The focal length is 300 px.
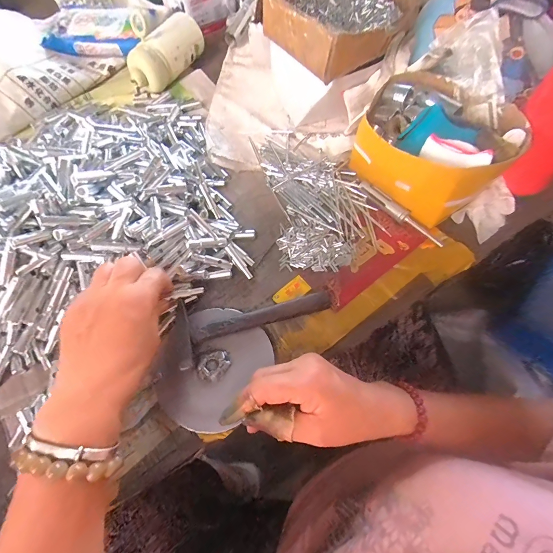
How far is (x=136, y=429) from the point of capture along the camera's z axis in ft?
1.022

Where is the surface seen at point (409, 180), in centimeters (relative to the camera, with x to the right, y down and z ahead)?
(16.0, -11.5, 36.6)

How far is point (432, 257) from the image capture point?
383mm

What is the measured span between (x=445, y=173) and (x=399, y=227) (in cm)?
9.3

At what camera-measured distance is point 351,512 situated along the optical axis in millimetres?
292

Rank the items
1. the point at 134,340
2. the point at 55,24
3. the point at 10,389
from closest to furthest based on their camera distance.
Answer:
the point at 134,340 < the point at 10,389 < the point at 55,24

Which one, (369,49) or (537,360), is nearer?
(369,49)

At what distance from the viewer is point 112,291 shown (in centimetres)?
28.5

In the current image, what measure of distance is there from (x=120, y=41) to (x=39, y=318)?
0.502m

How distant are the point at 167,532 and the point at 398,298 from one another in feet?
1.311

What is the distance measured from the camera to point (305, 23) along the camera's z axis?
37.5 cm

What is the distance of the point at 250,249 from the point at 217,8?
20.92 inches

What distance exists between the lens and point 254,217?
16.68 inches

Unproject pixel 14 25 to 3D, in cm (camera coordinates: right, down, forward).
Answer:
(-44.2, -42.4, 51.5)

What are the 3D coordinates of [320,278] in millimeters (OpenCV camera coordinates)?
(55, 3, 377)

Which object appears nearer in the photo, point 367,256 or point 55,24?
point 367,256

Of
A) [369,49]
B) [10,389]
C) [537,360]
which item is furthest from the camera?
[537,360]

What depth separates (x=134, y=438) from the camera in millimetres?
308

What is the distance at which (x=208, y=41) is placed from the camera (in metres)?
0.601

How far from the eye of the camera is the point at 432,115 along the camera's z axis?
1.167ft

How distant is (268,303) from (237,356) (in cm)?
7.4

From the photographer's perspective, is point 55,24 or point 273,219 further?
point 55,24

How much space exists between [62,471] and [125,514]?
21.8cm
